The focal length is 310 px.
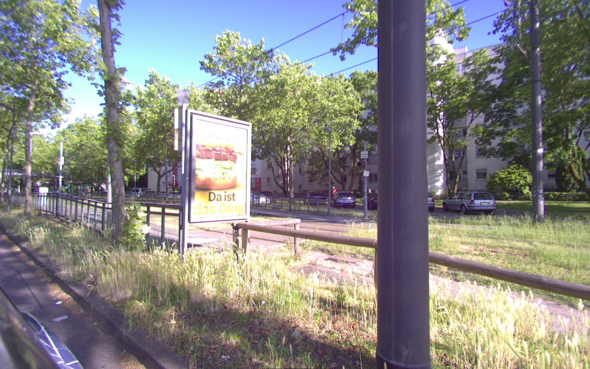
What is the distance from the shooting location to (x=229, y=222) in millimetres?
5933

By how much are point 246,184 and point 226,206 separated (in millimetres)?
614

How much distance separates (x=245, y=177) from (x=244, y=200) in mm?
461

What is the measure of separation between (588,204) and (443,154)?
1541cm

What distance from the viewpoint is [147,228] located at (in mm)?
5504

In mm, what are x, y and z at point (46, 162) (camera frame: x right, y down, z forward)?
(-49006, -4062, 61669)

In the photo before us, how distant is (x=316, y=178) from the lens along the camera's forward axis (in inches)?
1918

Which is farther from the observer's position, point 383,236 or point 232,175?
point 383,236

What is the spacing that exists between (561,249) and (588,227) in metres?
2.35

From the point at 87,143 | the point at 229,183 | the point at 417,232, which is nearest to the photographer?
the point at 229,183

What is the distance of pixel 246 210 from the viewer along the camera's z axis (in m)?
6.18

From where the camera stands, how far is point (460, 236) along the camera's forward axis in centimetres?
892

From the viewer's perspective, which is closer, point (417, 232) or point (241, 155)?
point (241, 155)

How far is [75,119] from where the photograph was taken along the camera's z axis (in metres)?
70.8

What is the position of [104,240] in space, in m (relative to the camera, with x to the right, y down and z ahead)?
(-4.84, 1.43, 7.95)

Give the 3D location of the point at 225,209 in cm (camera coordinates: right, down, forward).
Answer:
(-124, 48, 584)

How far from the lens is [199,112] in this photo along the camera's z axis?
5510 millimetres

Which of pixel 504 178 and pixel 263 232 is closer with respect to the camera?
pixel 263 232

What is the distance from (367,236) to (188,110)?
594 centimetres

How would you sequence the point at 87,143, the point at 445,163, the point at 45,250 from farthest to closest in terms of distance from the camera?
the point at 87,143 → the point at 445,163 → the point at 45,250

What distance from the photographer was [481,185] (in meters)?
37.8

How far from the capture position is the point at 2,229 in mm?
10855

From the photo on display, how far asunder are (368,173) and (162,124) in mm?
30029
